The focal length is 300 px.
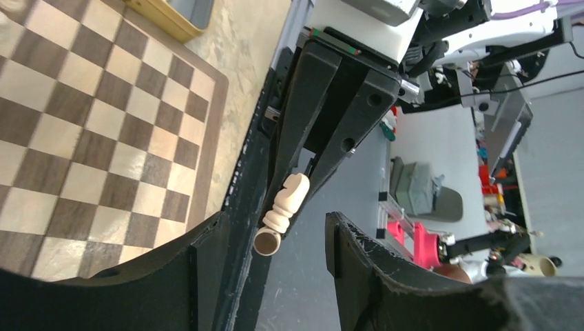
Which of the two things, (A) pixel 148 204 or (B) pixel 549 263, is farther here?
(B) pixel 549 263

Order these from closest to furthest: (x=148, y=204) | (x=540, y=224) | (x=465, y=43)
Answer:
(x=148, y=204)
(x=465, y=43)
(x=540, y=224)

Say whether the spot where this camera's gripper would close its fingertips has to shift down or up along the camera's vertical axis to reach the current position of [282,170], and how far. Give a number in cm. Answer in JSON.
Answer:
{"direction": "up", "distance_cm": 2.3}

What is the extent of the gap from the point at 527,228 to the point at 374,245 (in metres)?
2.920

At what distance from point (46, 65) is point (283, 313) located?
1.380 ft

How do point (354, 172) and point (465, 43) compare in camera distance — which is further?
point (354, 172)

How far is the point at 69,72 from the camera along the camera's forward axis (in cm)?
25.1

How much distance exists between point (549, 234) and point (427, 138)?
46.91 inches

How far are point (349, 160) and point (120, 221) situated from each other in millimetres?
551

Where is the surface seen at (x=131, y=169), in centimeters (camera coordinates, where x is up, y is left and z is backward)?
(-0.1, 15.9, -28.3)

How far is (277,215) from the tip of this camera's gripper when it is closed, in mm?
41

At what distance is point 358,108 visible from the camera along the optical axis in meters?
0.172

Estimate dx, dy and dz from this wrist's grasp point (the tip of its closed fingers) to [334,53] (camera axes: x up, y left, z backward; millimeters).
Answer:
(89, -29, -16)

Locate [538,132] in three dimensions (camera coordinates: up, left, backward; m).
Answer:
(0.309, -2.104, -2.547)

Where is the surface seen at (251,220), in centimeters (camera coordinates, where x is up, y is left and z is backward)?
(-7.6, 6.6, -43.6)

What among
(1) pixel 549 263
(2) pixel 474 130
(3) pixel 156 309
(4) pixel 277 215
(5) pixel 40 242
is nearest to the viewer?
(3) pixel 156 309

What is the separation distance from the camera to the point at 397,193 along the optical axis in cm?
221.3

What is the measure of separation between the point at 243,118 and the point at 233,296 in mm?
255

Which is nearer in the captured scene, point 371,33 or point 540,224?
point 371,33

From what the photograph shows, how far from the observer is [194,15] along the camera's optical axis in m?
0.392

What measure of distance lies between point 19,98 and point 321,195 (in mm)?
472

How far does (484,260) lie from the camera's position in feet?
3.272

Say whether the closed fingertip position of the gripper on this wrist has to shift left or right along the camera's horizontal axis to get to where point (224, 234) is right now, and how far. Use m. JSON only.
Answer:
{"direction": "left", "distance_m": 0.025}

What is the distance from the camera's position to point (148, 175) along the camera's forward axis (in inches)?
11.67

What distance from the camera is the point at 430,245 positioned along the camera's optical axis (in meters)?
0.993

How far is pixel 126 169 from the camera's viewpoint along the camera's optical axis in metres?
0.279

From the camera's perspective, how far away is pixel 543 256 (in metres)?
2.029
